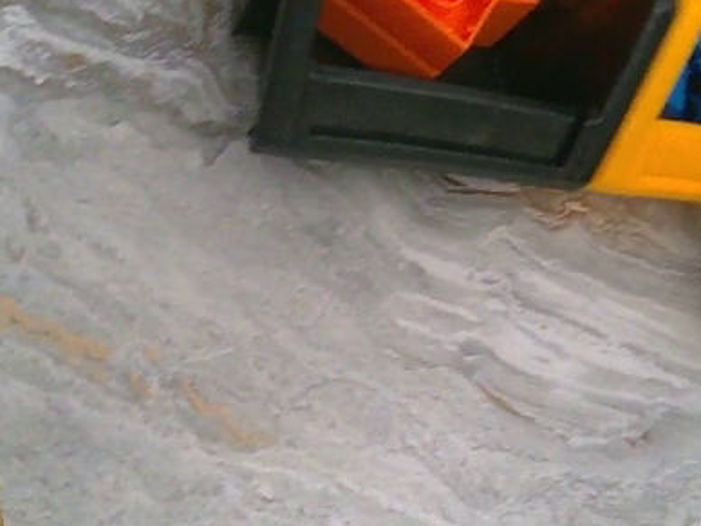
Guess how far the point at <103, 445> is from the lens. Use centimeters. 19.4
distance from camera to the point at <476, 413> in centimeters? 24.1
whether the point at <302, 84> is farther from the viewer than the point at <382, 18>
Reply YES or NO. NO
The point at <535, 161> — depth in centimeters? 23.6
Camera distance of the point at <485, 405> in centimeters? 24.3
At what distance from the camera does the point at <102, 96> appear in centimeters? 21.7
